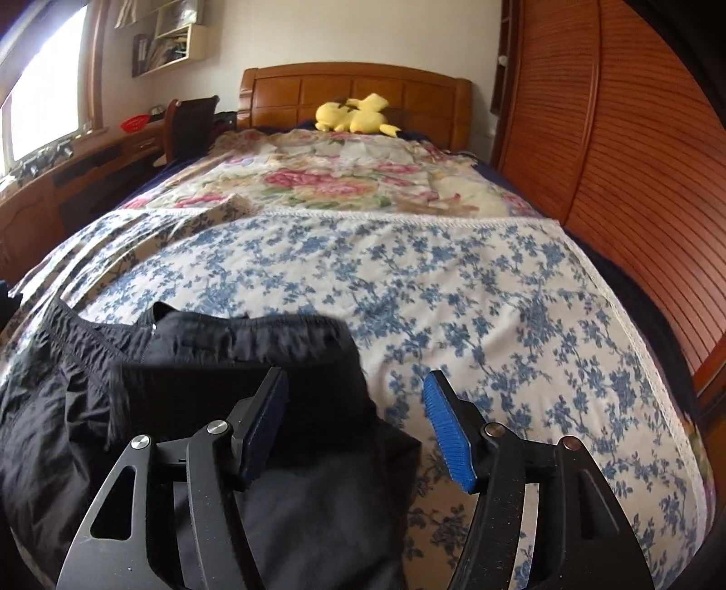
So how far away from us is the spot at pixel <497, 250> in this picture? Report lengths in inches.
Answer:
18.9 in.
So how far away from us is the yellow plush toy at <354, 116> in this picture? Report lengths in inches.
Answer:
49.7 in.
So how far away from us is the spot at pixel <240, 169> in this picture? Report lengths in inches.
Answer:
35.8 in.
